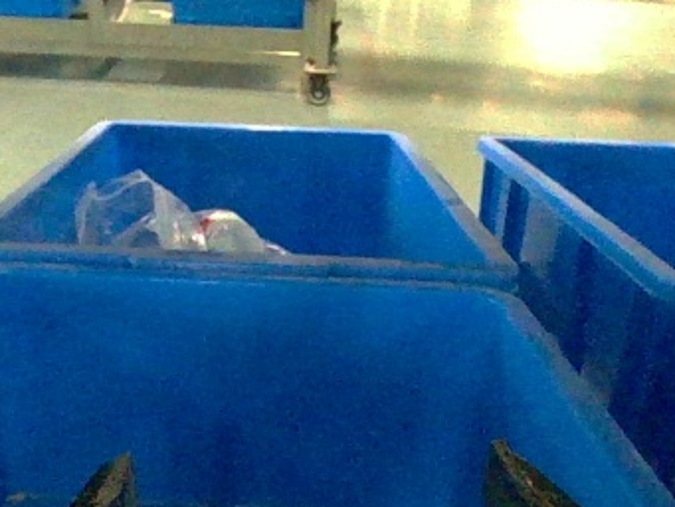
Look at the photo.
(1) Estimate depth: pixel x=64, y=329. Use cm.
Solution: Somewhere near 45.5 cm.
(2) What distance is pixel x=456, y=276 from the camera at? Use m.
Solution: Close to 0.479 m.
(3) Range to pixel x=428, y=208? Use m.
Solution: Approximately 0.700 m.
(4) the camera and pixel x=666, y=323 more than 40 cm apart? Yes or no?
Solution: yes
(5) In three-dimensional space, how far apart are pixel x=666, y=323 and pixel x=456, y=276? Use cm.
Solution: Estimated: 13.6 cm.
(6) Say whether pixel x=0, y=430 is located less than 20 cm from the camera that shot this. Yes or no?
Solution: no
